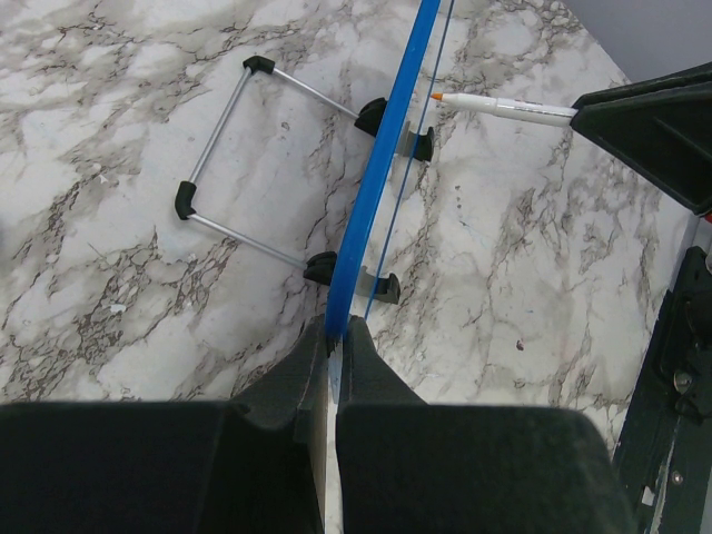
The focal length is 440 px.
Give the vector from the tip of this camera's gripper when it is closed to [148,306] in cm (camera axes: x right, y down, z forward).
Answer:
(-12.6, 0.3, 12.3)

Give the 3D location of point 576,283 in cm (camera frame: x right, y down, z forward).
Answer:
(22.1, 1.1, 44.1)

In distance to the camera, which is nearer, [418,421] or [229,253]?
[418,421]

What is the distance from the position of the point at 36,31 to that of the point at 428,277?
329 millimetres

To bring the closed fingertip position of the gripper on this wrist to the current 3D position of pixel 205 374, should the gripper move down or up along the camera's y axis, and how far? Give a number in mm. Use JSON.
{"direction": "down", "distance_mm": 46}

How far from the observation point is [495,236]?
0.411m

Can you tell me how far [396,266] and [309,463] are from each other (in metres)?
0.287

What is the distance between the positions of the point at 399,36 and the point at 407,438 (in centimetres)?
46.8

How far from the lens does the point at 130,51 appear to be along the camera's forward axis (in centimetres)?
31.1

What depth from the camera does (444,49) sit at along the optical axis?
451mm

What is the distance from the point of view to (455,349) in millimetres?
359

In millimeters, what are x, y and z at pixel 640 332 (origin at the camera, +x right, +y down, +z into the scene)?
(300, 64, 462)

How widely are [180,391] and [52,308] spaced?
0.287 feet

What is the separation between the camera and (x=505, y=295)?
1.302ft

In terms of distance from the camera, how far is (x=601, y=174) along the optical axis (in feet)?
1.664

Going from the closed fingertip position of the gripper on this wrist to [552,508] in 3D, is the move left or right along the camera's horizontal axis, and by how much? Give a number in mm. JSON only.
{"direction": "right", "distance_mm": 20}

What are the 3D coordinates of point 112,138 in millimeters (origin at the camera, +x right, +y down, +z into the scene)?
(-166, -90, 290)

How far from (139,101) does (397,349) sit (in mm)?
259

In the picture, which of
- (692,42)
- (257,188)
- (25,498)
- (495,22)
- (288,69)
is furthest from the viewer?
(692,42)

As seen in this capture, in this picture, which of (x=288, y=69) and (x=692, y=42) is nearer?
(x=288, y=69)

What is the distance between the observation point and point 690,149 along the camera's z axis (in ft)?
0.717

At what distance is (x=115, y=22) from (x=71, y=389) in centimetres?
25.7

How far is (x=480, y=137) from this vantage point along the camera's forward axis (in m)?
0.438

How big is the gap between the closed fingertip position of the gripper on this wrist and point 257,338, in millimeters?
161

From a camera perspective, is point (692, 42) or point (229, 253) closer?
point (229, 253)

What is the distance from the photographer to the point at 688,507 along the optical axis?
41.9 centimetres

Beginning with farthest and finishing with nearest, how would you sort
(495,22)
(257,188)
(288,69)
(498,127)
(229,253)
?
(495,22), (498,127), (288,69), (257,188), (229,253)
